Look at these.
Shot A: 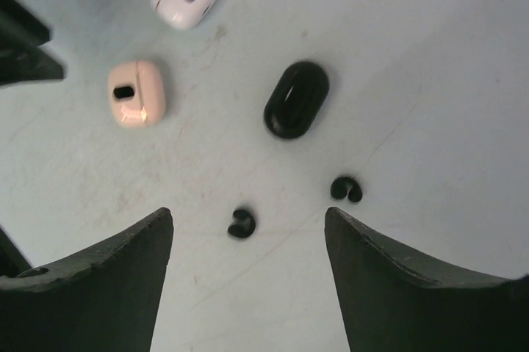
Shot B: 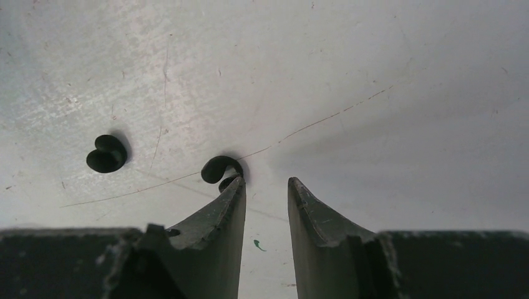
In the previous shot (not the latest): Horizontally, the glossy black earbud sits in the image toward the right.
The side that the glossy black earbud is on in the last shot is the left.
